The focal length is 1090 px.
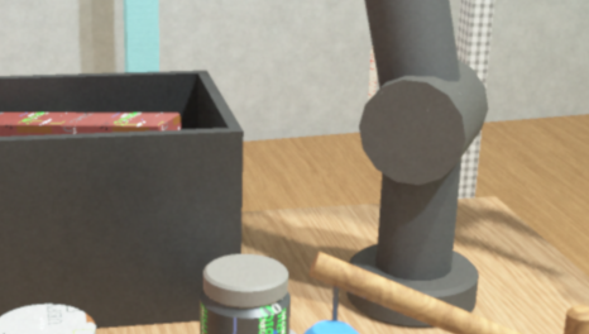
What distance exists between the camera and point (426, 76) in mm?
886

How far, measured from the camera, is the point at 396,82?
0.878m

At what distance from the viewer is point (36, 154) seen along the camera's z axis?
85.0 cm

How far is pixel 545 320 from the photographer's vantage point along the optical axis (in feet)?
3.139

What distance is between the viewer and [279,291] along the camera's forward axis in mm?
712

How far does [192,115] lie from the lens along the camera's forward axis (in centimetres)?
106.7

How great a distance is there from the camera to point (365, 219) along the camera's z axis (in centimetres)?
116.6

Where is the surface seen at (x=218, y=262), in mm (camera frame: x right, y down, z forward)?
(-52, 65, 735)

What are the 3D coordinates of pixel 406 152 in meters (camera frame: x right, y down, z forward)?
(0.091, -0.012, 0.893)

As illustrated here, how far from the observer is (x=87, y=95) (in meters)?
1.037

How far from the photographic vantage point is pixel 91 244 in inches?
34.84
